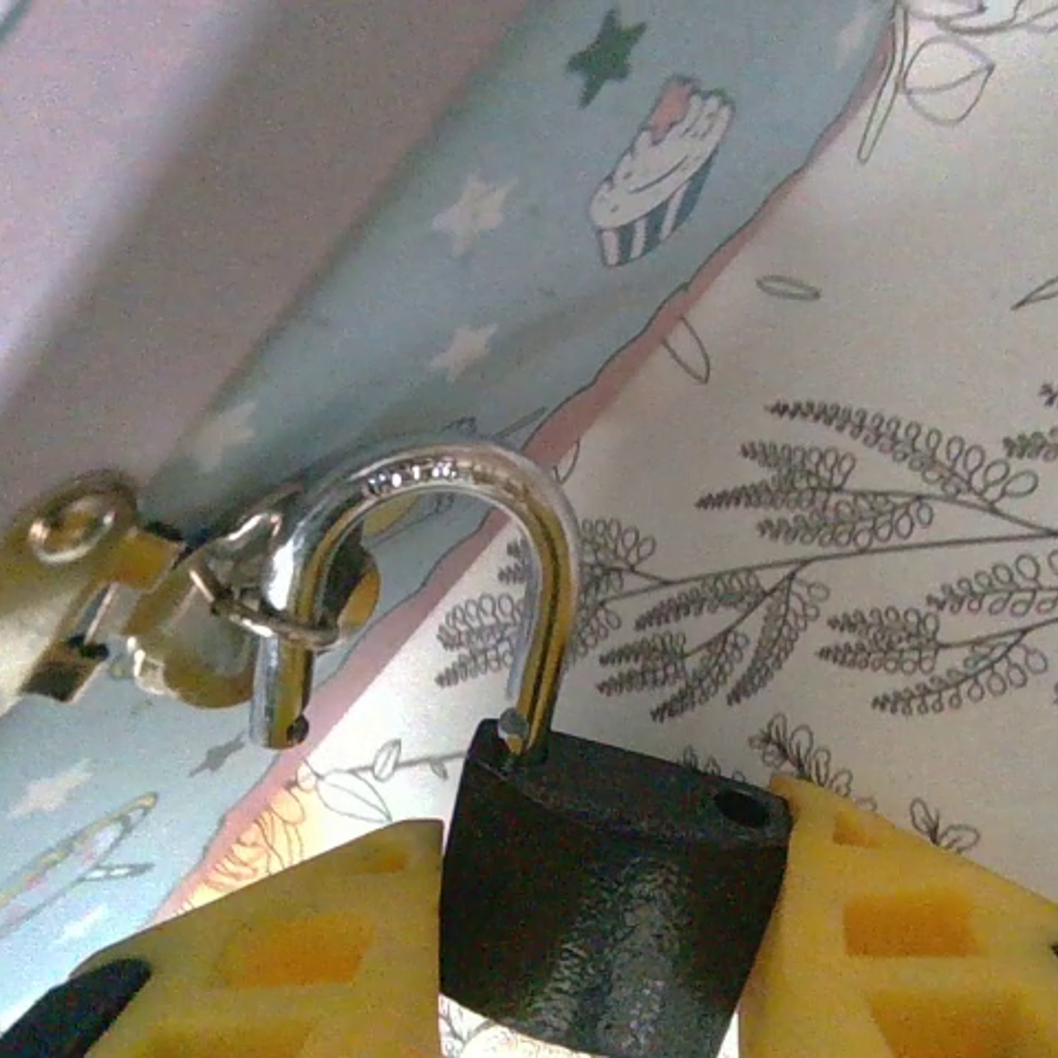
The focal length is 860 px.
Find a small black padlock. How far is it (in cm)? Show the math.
Pixel: (613, 876)
Opposite edges: (468, 752), (787, 811)
Size in the image = √((787 − 468)² + (811 − 752)²) = 324 px
Real size ≈ 3.2 cm
Depth = focal length × real size / size in the image = 860 × 3.2 / 324 = 8.5 cm
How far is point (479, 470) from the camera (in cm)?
7.7
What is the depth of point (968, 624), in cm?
9.3
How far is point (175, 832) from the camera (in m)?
0.11
